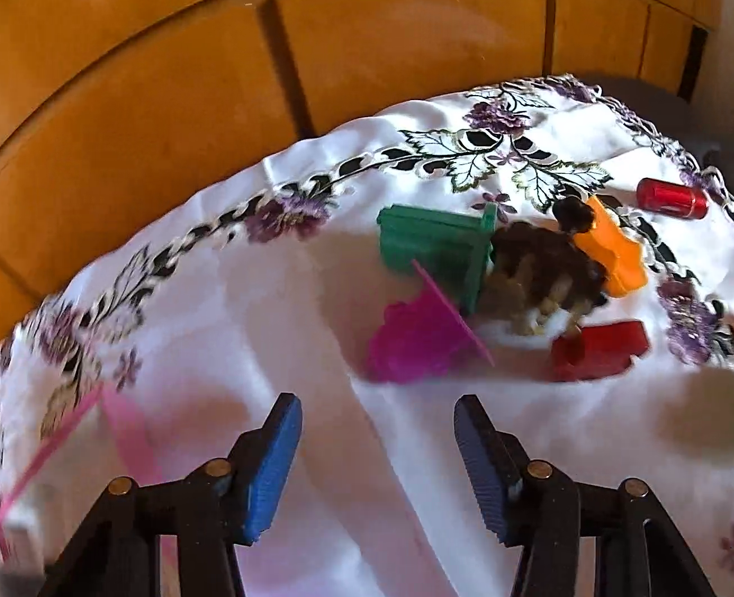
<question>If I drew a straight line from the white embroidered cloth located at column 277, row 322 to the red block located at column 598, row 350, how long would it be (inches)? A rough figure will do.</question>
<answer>6 inches.</answer>
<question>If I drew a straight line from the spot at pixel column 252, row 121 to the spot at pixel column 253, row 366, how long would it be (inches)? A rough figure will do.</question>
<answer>10 inches.</answer>
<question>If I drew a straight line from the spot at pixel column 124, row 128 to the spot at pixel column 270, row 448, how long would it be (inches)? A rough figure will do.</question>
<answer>13 inches.</answer>
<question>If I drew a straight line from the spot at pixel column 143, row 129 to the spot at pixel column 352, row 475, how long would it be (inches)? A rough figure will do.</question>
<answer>13 inches.</answer>
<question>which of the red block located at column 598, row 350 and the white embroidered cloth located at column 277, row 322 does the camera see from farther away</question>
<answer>The white embroidered cloth.</answer>
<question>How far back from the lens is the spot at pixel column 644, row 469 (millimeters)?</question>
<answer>108 millimeters.</answer>
